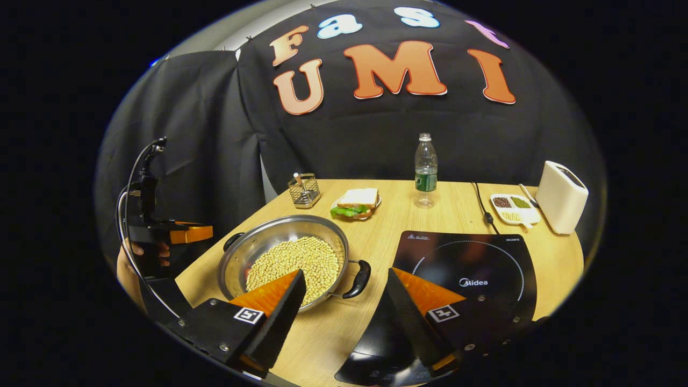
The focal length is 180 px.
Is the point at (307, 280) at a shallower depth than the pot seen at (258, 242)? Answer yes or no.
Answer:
Yes.
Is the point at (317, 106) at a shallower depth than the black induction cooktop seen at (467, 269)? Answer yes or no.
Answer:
No.
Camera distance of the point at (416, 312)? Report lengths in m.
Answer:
That's 0.071 m.
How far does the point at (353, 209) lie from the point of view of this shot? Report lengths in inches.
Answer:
Somewhere near 17.7 in.
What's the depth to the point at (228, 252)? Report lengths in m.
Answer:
0.271 m from the camera.
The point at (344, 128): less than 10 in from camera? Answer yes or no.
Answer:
No.
